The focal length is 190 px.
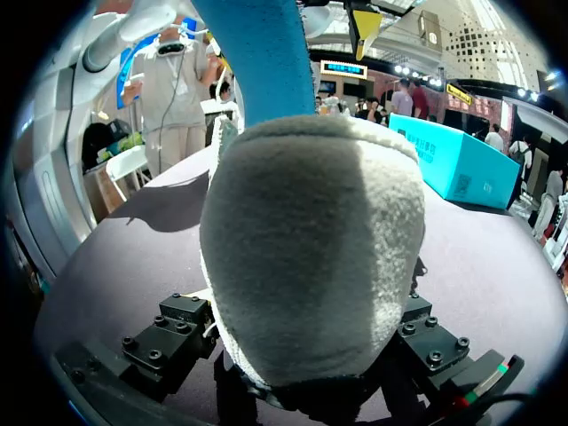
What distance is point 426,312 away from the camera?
0.212ft

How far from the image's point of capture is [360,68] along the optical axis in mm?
4309

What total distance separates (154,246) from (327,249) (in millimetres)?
212

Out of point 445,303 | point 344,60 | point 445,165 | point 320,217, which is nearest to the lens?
point 320,217

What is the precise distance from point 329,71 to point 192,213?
6538 mm

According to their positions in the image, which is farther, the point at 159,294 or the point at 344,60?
the point at 344,60

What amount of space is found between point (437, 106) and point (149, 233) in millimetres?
6474

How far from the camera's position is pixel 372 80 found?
4.388 m

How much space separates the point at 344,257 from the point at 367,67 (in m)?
6.773

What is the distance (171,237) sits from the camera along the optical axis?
184 mm

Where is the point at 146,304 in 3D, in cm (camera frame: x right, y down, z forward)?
(-12.7, 7.4, 10.8)

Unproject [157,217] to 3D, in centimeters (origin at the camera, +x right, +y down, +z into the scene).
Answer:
(-20.0, 0.0, 21.6)

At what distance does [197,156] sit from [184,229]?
38.9cm

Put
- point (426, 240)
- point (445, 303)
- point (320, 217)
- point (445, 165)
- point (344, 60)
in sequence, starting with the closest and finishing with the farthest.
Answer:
point (320, 217)
point (445, 303)
point (426, 240)
point (445, 165)
point (344, 60)

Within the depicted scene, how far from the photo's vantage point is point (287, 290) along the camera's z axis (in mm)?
45

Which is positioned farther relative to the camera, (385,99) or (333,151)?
(385,99)

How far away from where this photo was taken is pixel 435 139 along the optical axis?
0.967 ft

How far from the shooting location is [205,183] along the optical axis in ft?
1.029

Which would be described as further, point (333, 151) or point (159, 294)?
point (159, 294)

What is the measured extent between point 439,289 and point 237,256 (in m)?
0.180

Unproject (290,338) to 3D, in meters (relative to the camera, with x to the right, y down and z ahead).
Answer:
(-0.002, 0.034, 0.045)

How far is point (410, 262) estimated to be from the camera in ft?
0.161

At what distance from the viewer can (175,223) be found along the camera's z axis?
20.7 cm
